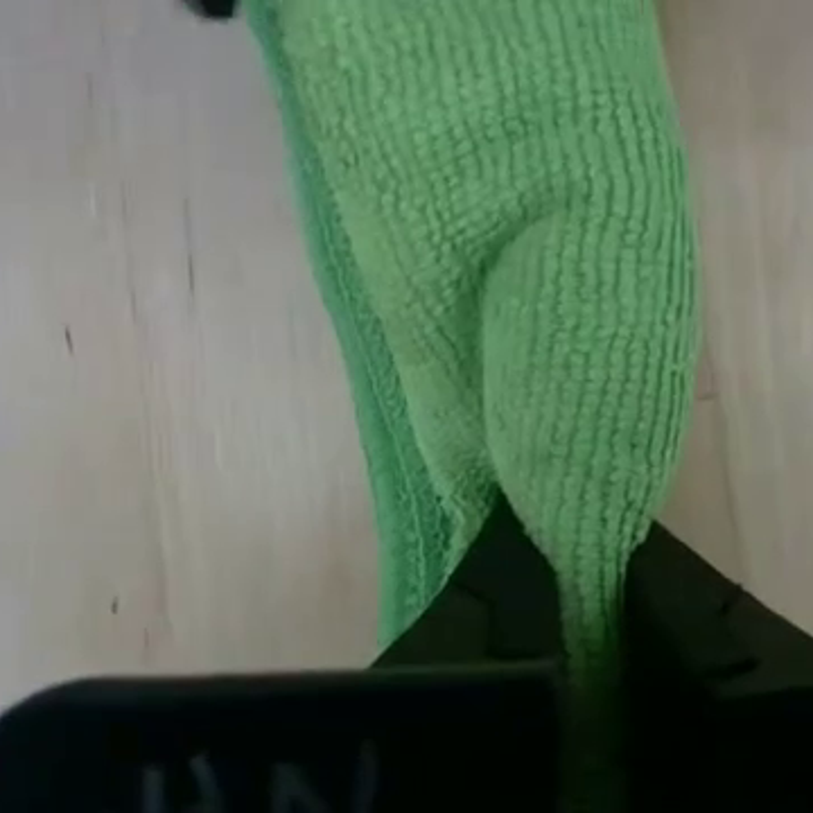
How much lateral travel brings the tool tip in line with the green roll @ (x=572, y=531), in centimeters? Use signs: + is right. -0.2
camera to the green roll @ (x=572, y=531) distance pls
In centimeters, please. 9.0
